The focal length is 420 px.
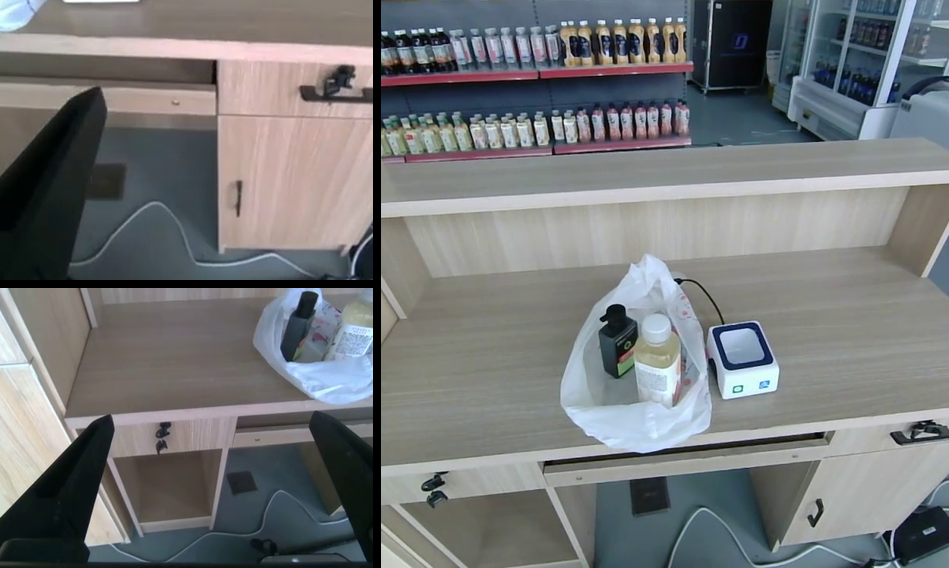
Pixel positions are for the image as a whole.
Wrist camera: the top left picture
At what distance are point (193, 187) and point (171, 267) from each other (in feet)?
0.692

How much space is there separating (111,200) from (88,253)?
140 mm

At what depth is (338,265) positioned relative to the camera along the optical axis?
991 millimetres

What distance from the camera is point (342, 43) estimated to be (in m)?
0.461

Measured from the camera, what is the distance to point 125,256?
1025mm

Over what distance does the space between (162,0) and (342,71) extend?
0.781 ft

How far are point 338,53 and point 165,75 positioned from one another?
228 millimetres

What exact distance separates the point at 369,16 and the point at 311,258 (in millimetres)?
680

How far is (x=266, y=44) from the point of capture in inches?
18.34

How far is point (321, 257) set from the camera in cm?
100.2

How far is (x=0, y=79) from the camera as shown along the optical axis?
0.579 m

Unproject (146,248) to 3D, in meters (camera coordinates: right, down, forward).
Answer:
(-0.093, 0.256, 1.031)

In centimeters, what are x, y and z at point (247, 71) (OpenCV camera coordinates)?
(7.6, -8.6, 51.5)

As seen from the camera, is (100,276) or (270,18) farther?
(100,276)

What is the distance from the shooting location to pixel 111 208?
1.089 metres

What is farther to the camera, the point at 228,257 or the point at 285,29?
the point at 228,257

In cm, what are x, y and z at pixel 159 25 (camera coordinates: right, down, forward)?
(-3.1, -13.5, 49.1)

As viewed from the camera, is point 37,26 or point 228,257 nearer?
point 37,26

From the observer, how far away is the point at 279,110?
1.871ft

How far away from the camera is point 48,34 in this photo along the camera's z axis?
19.18 inches

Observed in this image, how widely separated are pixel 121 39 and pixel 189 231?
0.665 metres
